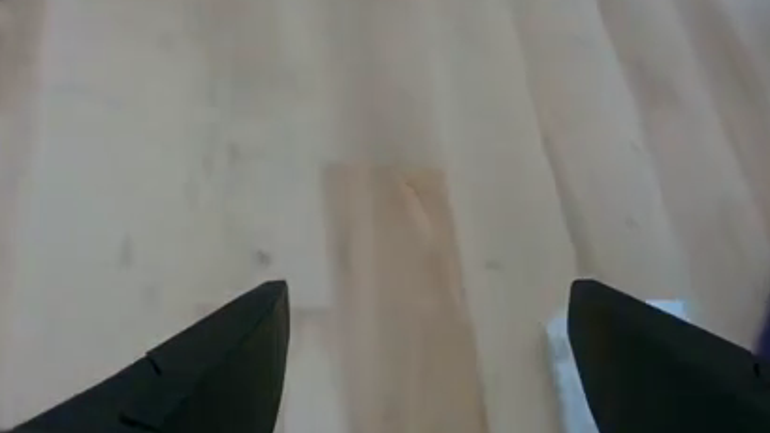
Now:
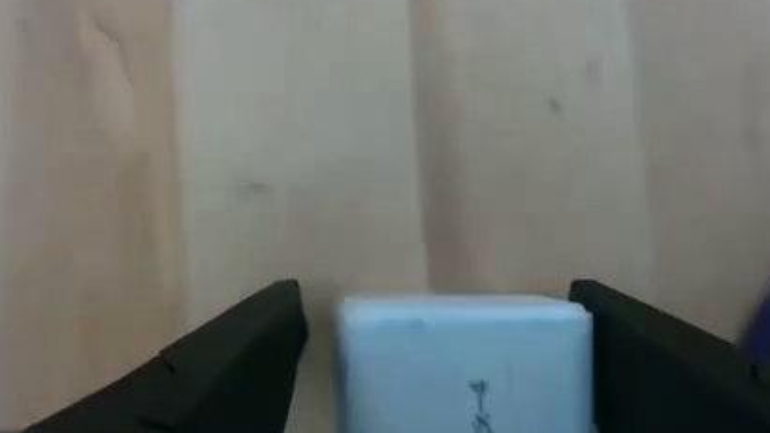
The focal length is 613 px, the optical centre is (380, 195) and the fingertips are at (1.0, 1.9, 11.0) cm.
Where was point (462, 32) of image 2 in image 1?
[578, 186]
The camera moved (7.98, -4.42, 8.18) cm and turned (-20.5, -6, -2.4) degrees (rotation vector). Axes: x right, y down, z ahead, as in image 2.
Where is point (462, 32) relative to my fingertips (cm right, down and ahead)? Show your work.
Match in image 1: (578, 186)
Lens distortion: small
With the camera's turn undone = (578, 186) rotated by (20.5, 6, 2.4) degrees = (675, -39)
Parallax in x = 675 − 462 = 213 px
Pixels from centre = 675 − 380 = 295 px
Depth = (focal length × move right − pixels from centre × move ahead) ÷ parallax = (613 × 7.98 − 295 × 8.18) ÷ 213 = (4891.74 − 2413.1) ÷ 213 = 2478.64 ÷ 213 = 11.6 cm
Right of the camera = (x − centre x) × depth ÷ focal length = (462 − 380) × 11.6 ÷ 613 = 1.6 cm
Down from the camera = (y − centre y) × depth ÷ focal length = (32 − 195) × 11.6 ÷ 613 = -3.1 cm
Offset = (right, down, depth) − fingertips = (1.6, -3.1, 11.6) − (1.0, 1.9, 11.0) = (0.6, -5.0, 0.6) cm
Would the fingertips close on that exact spot? no
